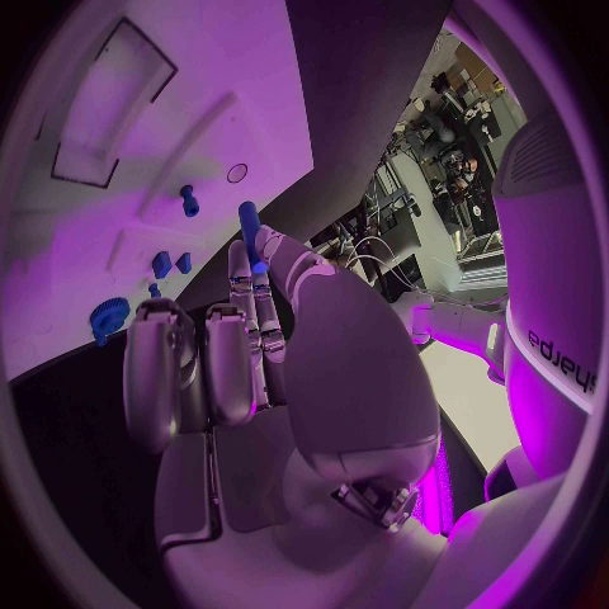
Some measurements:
Distance of pixel (x=193, y=220) from the lens? In inches, please. Return JSON.
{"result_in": 6}
Pick the farther one: pixel (x=320, y=113) or pixel (x=312, y=144). Return JSON.
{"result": "pixel (x=312, y=144)"}
Can you measure pixel (x=312, y=144) to pixel (x=193, y=220)? In inches, please. Return JSON.
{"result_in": 6}
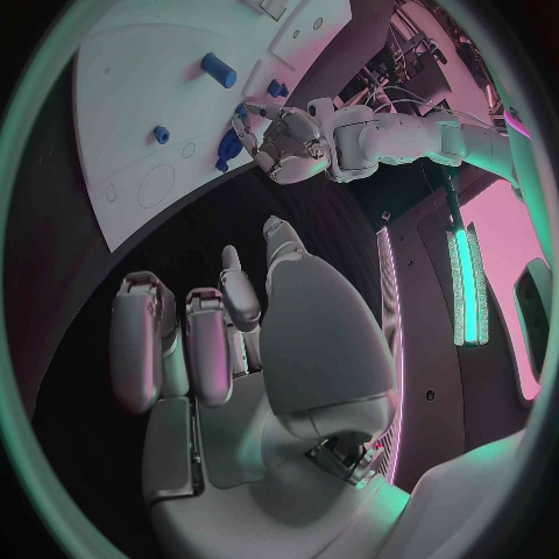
Distance of pixel (x=158, y=182) from the lens? In inches, please. Return JSON.
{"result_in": 7}
Pick the farther one: pixel (x=361, y=224) or pixel (x=216, y=122). Return JSON.
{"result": "pixel (x=361, y=224)"}
Can you measure pixel (x=361, y=224) to pixel (x=186, y=171)? In inches, please. Return JSON.
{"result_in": 103}
